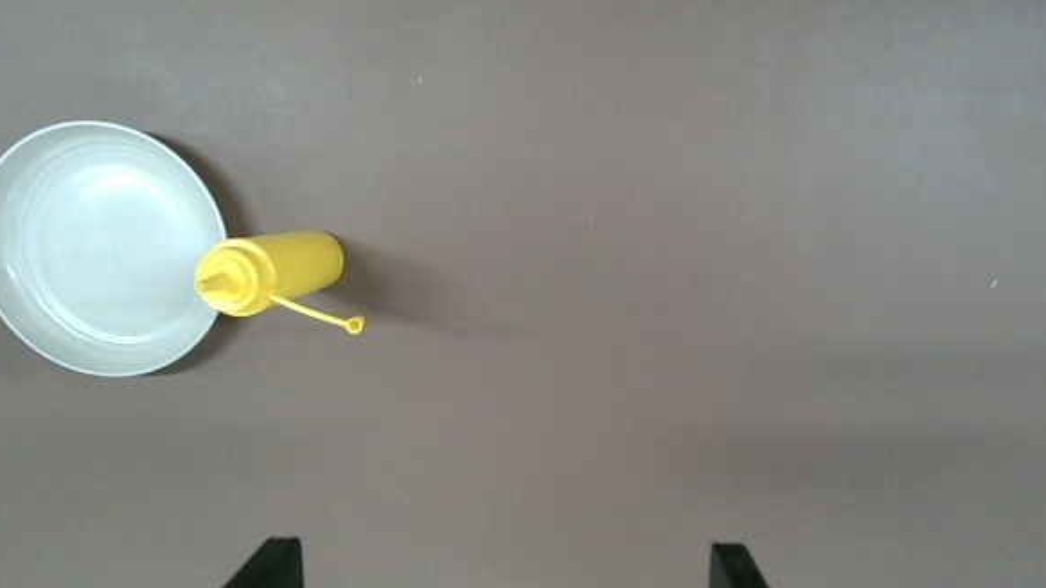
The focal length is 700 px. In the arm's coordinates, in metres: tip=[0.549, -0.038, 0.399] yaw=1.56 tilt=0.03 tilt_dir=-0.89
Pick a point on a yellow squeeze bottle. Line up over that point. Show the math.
Yellow squeeze bottle: pixel (243, 276)
Going straight down, the gripper lands at: (551, 312)
Gap right in the picture ≈ -0.177 m
Gap up in the picture ≈ 0.044 m
Picture right, in the arm's axes = (cos(yaw), sin(yaw)) = (cos(1.56), sin(1.56)) = (0.011, 1.000)
Picture up, in the arm's axes = (-sin(yaw), cos(yaw)) = (-1.000, 0.011)
Move = gap right × picture right + gap up × picture up = -0.177 × (0.011, 1.000) + 0.044 × (-1.000, 0.011) = (-0.046, -0.177) m
Goal = tip + move = (0.549, -0.038) + (-0.046, -0.177) = (0.503, -0.215) m
Distance to move = √((-0.046)² + (-0.177)²) = 0.183 m
Lined up before the move (within 0.02 m)? 0.183 ≥ 0.02, so no
